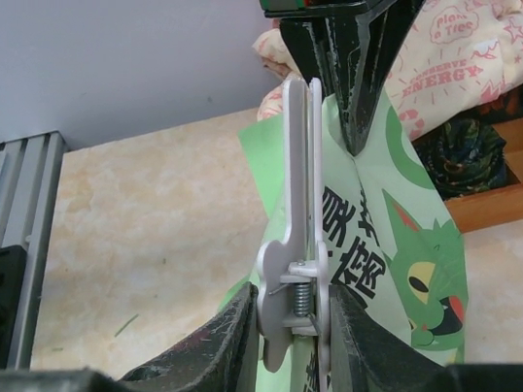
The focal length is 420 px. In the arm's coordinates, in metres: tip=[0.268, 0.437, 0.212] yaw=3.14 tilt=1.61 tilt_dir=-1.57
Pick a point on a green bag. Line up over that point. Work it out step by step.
Green bag: pixel (391, 233)
Going straight down, the gripper lands at: (299, 293)
Error right in the picture ~ 0.049 m
Error up in the picture ~ 0.082 m
Picture right, in the arm's axes = (cos(yaw), sin(yaw)) = (cos(3.14), sin(3.14)) = (-1.000, 0.002)
Picture up, in the arm's axes = (-sin(yaw), cos(yaw)) = (-0.002, -1.000)
Move = error right * picture right + error up * picture up = 0.049 * (-1.000, 0.002) + 0.082 * (-0.002, -1.000) = (-0.049, -0.082) m
New position = tip + move = (0.268, 0.437) + (-0.049, -0.082) = (0.219, 0.355) m
Length of the move = sqrt((-0.049)**2 + (-0.082)**2) = 0.096 m
Already lined up (within 0.02 m)? 0.096 >= 0.02, so no
